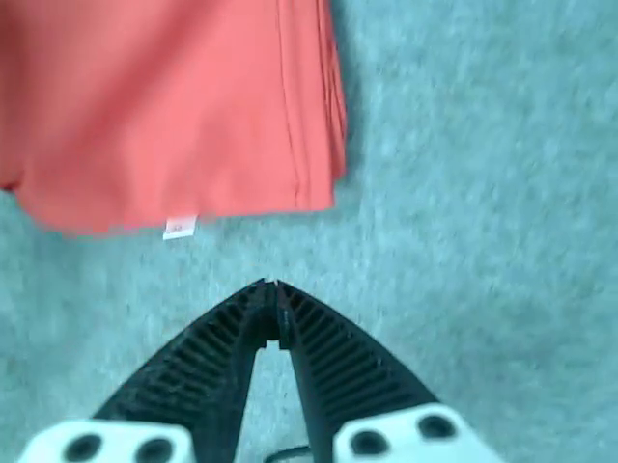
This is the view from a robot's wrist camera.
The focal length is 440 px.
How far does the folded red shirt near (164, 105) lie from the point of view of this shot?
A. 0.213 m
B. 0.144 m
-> A
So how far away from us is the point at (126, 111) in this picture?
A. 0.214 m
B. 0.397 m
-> A
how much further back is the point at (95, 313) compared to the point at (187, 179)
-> 0.034 m.
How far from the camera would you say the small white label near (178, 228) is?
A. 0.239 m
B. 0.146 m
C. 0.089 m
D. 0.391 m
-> A
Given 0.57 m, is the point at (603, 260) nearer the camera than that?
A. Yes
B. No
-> A
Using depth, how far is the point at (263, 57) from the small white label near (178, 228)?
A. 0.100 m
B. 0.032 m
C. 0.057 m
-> A
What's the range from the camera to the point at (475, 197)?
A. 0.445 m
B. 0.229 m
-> B
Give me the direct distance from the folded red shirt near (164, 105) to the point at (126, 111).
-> 0.019 m.
